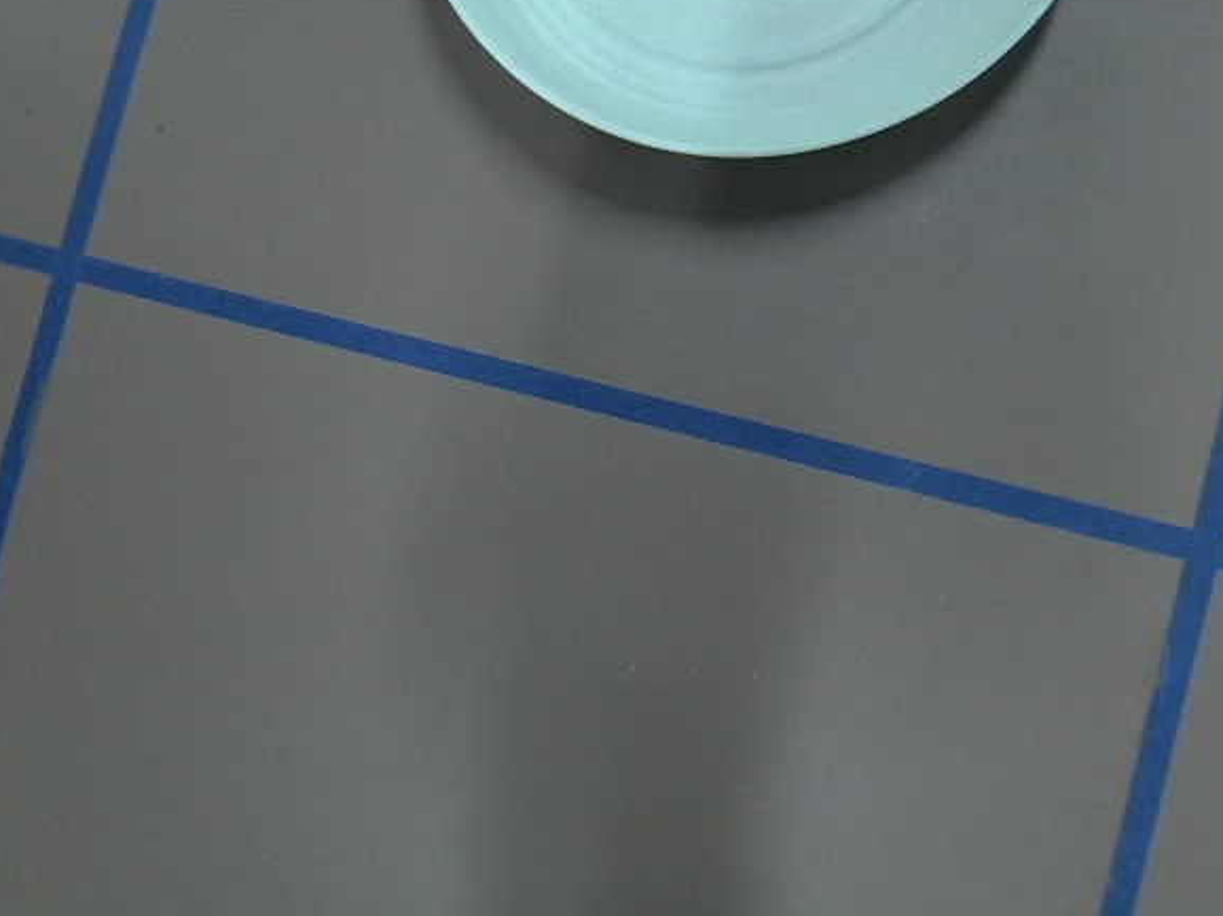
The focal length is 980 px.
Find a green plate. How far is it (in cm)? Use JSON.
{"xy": [731, 28], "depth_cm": 33.2}
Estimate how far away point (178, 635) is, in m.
0.35
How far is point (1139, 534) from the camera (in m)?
0.31
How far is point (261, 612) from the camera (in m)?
0.35
